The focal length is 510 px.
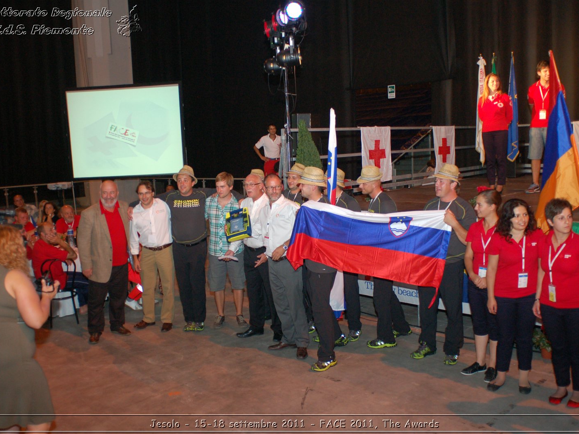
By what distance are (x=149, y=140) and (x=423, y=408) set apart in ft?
21.7

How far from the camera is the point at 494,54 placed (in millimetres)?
10439

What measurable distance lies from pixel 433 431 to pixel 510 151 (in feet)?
22.8

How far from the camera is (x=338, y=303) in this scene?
558cm

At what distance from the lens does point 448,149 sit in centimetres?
1070

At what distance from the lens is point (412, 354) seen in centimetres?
495

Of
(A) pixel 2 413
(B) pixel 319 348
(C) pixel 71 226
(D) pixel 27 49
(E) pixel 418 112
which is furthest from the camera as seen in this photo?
(E) pixel 418 112

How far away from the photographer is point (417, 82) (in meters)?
11.9

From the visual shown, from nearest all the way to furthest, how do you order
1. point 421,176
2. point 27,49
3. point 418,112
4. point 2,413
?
point 2,413 → point 421,176 → point 27,49 → point 418,112

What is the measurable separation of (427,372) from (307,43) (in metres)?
10.5

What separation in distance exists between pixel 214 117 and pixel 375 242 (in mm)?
11268

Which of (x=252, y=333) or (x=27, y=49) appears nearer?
(x=252, y=333)

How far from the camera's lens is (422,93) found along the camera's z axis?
57.1 feet

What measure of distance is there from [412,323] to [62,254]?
4470 millimetres

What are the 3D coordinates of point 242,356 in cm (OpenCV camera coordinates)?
(-48, 142, 519)

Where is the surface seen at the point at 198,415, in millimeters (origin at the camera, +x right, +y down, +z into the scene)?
(-716, 1566, 4035)

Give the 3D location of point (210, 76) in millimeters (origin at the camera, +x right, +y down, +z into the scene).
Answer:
(-2332, -4176, 15120)

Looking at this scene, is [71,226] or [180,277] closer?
[180,277]

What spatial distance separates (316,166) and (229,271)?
2.26m

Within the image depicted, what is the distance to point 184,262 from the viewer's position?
5986 mm

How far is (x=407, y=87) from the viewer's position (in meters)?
18.0

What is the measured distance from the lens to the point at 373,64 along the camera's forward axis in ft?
40.7
